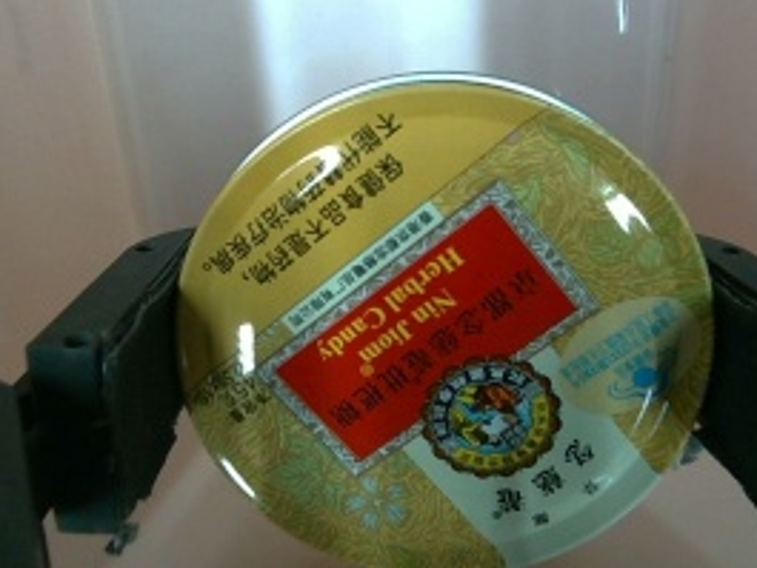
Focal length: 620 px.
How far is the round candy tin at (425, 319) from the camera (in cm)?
7.2
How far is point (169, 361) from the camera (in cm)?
7.5
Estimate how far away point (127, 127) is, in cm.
15.8
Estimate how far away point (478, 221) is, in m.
0.069
